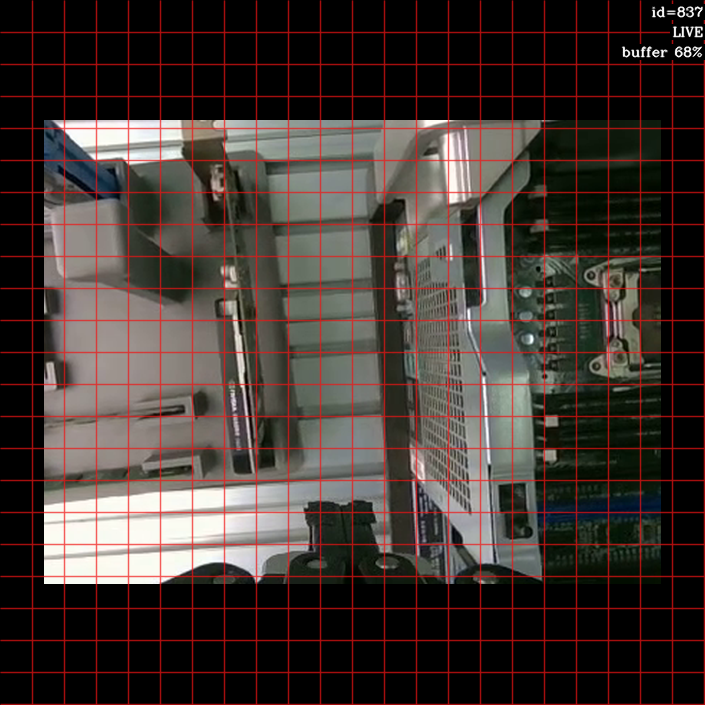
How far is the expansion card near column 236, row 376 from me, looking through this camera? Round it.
0.28 metres
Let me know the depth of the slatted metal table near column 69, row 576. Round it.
0.35 metres
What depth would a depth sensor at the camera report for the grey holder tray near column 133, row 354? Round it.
0.35 metres
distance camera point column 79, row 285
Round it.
0.34 metres
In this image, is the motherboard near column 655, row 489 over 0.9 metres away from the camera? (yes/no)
No
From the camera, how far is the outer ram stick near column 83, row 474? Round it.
0.34 metres
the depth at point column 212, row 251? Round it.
0.35 metres
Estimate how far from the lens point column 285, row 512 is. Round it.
0.36 metres
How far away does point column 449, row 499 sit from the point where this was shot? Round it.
0.26 metres
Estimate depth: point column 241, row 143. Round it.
0.36 metres
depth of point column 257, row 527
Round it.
0.36 metres
